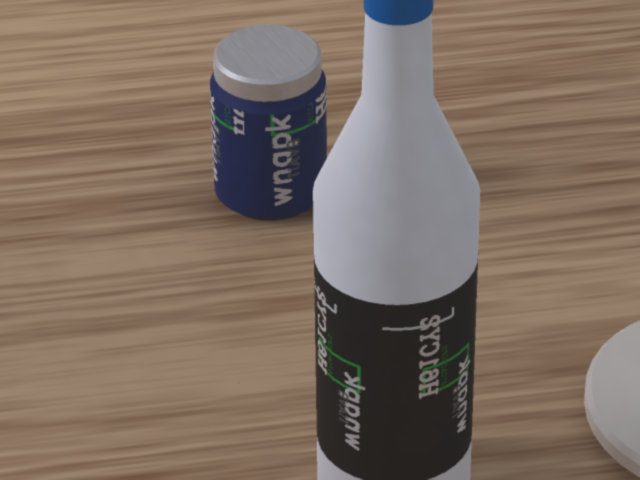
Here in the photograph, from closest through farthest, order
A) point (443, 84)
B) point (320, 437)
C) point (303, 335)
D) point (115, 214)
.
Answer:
point (320, 437) < point (303, 335) < point (115, 214) < point (443, 84)

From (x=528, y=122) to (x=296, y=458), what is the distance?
329 mm

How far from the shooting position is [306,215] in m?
1.430

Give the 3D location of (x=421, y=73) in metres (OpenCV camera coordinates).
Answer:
(0.044, -0.072, 1.080)

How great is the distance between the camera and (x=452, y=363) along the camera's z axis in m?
1.158

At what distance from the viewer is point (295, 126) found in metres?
1.384

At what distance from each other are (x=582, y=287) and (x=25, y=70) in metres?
0.397

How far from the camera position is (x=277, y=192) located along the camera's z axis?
140.7 centimetres

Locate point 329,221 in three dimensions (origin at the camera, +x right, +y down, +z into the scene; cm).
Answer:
(0.4, -0.8, 111.5)

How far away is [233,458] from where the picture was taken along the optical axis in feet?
4.153

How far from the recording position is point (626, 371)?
4.249 ft

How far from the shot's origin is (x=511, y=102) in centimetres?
151.9

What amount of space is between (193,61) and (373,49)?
0.497 metres

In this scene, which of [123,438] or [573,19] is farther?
[573,19]

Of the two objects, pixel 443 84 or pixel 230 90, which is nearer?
pixel 230 90

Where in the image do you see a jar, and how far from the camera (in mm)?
[268,121], 1377 mm

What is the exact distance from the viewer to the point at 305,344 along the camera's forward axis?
52.65 inches

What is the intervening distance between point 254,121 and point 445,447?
27.0cm
